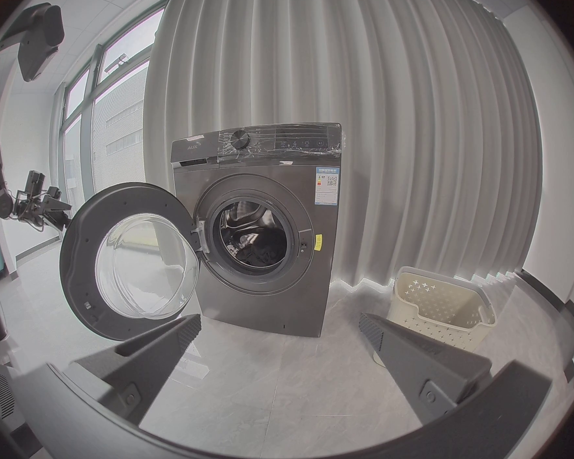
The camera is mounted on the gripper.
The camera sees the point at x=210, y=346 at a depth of 0.61 meters.
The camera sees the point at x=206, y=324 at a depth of 0.73 meters.
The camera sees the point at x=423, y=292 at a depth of 0.57 meters.
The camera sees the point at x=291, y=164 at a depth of 0.47 meters.
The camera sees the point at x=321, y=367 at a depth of 0.55 meters.
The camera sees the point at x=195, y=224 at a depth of 0.59 meters.
